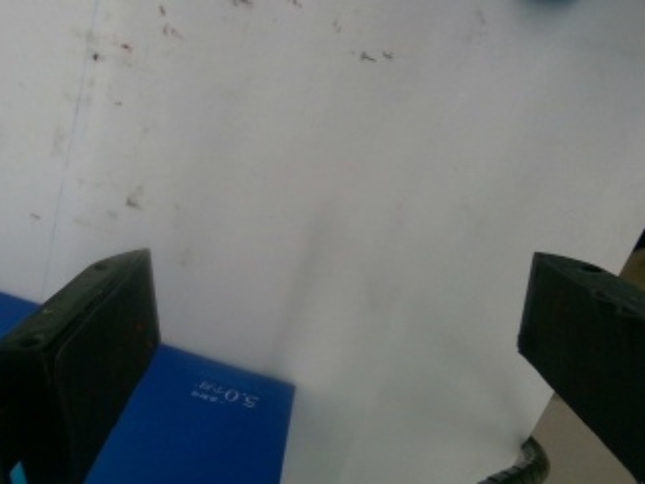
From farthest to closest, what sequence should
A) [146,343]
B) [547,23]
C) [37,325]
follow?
[547,23]
[146,343]
[37,325]

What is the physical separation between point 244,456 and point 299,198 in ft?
0.41

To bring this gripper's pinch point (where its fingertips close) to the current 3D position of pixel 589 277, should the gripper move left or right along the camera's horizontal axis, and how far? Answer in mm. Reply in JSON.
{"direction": "right", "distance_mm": 45}

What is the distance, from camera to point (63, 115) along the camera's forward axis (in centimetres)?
22.2

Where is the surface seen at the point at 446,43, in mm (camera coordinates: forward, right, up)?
(212, 59, 95)

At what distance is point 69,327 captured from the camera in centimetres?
6.4

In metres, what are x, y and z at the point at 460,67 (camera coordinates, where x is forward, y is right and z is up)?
(0.215, 0.066, 0.084)

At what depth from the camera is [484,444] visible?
0.865 feet

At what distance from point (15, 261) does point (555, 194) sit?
0.977 feet

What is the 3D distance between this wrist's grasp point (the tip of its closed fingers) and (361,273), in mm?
127

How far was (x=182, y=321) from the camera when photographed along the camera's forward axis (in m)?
0.25

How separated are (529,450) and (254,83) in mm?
255

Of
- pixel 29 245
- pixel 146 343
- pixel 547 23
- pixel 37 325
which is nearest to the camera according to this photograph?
pixel 37 325

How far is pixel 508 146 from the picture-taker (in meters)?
0.22

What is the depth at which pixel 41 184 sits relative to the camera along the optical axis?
0.756 feet

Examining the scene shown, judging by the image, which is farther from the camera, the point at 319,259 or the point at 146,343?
the point at 319,259

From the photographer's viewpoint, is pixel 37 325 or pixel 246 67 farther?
pixel 246 67

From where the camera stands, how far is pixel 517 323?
245 mm

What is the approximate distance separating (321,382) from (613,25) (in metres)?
0.23

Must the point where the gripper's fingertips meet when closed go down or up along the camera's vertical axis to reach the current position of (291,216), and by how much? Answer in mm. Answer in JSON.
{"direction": "up", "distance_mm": 21}

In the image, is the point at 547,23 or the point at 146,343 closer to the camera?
the point at 146,343

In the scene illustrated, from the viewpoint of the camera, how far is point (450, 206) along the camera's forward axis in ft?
0.76

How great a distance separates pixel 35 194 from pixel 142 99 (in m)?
0.08

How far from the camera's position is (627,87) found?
21.6 centimetres

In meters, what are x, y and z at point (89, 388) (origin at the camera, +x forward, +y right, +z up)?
(0.068, -0.038, -0.024)

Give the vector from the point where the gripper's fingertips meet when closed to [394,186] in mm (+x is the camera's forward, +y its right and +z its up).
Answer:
(114, 34, 36)

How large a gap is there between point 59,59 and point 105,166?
0.06 metres
